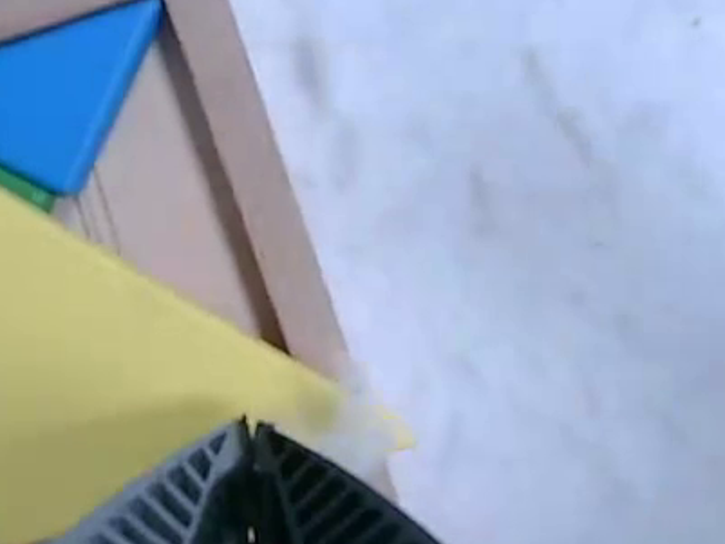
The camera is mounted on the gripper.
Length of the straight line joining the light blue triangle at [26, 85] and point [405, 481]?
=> roughly 9.3 cm
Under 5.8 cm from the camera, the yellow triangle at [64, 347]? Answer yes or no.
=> no
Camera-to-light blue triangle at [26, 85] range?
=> roughly 12.7 cm
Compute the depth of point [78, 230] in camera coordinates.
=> roughly 13.7 cm
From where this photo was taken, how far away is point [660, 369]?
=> roughly 15.2 cm
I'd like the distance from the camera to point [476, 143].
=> roughly 14.6 cm
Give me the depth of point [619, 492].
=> roughly 15.3 cm
